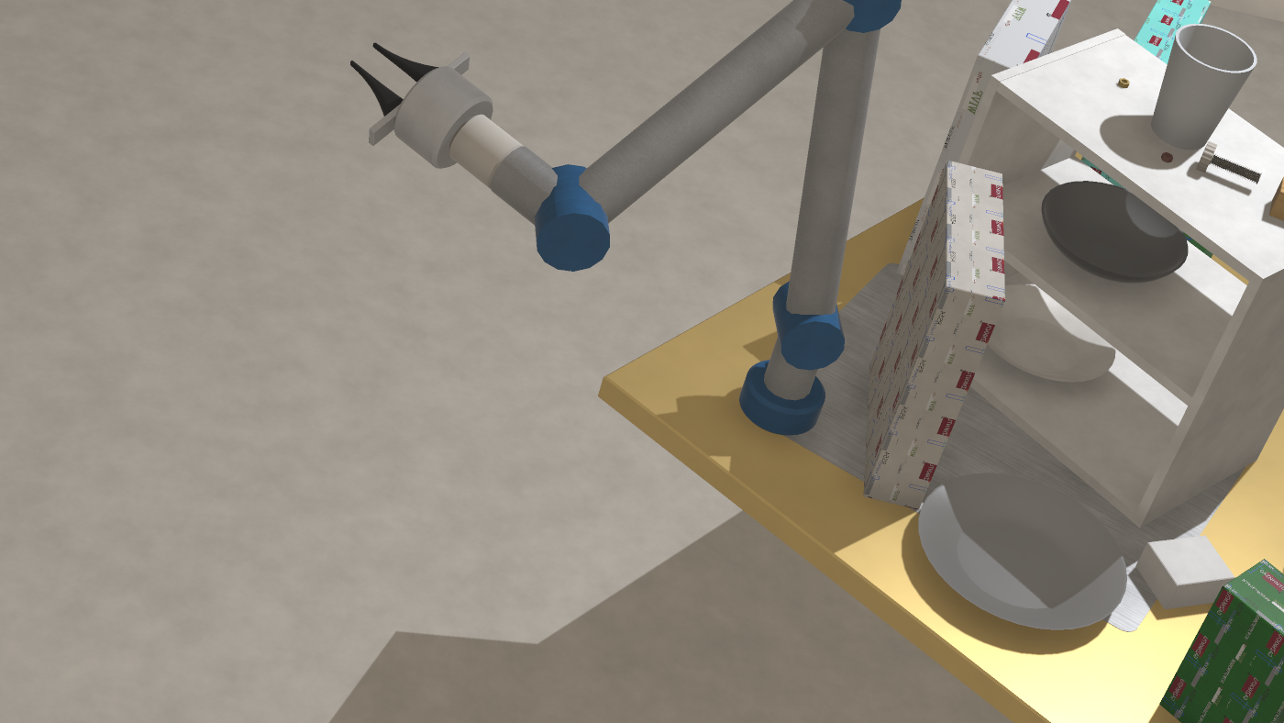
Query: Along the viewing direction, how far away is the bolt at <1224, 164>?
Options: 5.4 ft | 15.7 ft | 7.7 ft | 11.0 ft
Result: 7.7 ft
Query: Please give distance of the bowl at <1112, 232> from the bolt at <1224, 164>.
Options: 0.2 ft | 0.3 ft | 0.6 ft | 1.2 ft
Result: 0.6 ft
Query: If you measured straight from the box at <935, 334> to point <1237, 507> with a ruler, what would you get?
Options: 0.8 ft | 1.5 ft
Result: 1.5 ft
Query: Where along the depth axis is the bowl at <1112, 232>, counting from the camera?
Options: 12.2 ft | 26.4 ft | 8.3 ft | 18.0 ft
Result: 8.3 ft
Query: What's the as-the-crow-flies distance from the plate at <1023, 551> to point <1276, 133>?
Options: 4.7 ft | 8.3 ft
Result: 8.3 ft
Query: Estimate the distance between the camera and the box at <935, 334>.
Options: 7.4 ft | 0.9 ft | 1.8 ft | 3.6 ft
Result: 7.4 ft
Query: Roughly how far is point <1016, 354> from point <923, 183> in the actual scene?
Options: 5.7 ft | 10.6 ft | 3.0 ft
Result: 5.7 ft
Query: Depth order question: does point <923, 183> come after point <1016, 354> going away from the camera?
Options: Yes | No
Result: Yes
